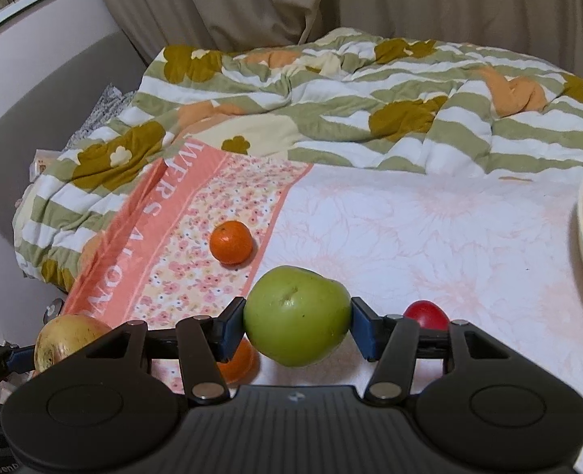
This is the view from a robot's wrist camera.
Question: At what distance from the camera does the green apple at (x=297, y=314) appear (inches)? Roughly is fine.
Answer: 4

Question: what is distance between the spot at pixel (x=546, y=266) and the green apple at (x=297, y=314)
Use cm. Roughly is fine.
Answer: 20

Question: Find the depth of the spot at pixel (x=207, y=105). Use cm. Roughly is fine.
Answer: 79

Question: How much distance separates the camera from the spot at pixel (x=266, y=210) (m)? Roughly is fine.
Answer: 0.28

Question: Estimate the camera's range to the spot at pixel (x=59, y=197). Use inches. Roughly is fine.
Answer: 27

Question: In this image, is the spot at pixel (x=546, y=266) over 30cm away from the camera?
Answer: No

